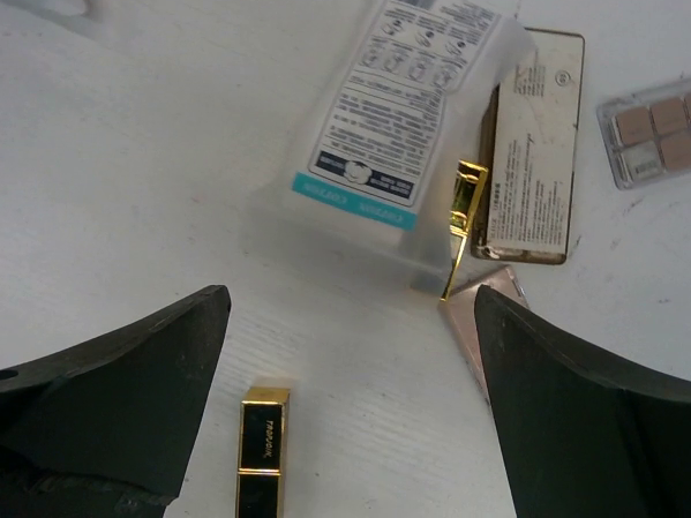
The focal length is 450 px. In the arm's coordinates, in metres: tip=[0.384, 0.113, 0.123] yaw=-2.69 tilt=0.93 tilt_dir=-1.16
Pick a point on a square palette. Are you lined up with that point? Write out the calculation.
Square palette: pixel (670, 130)
Where the gripper would land if lowered vertically: (347, 284)
Error right in the picture ≈ 0.183 m
Error up in the picture ≈ 0.088 m
Picture right, in the arm's axes = (cos(yaw), sin(yaw)) = (cos(-2.69), sin(-2.69)) = (-0.900, -0.436)
Picture up, in the arm's axes = (-sin(yaw), cos(yaw)) = (0.436, -0.900)
Move = error right × picture right + error up × picture up = 0.183 × (-0.900, -0.436) + 0.088 × (0.436, -0.900) = (-0.126, -0.159) m
Goal = tip + move = (0.384, 0.113) + (-0.126, -0.159) = (0.258, -0.046) m
Length of the move = √((-0.126)² + (-0.159)²) = 0.203 m
Lined up (within 0.02 m)? 0.203 ≥ 0.02, so no
